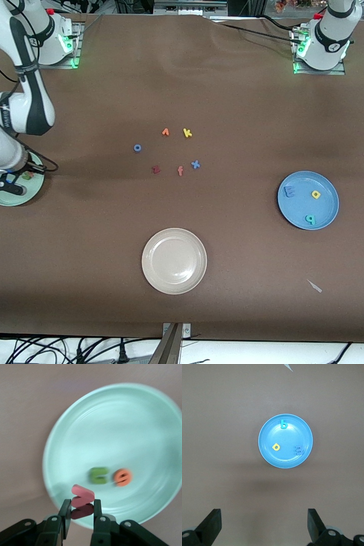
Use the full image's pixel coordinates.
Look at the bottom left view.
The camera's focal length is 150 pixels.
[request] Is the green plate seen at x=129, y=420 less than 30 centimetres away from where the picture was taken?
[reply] yep
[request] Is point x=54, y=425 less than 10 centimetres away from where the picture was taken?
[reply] nope
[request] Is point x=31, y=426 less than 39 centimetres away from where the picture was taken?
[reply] yep
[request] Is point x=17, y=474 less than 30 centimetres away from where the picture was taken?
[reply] yep
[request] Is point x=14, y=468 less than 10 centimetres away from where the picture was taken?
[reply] nope
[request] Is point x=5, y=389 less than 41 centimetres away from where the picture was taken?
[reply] yep
